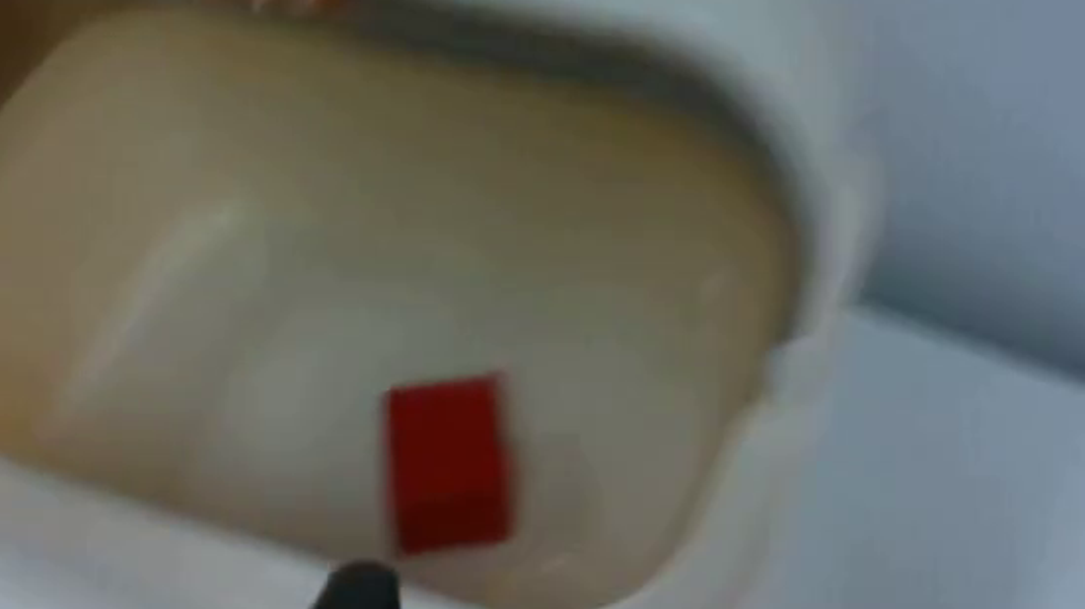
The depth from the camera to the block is 495mm.
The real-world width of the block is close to 50mm.
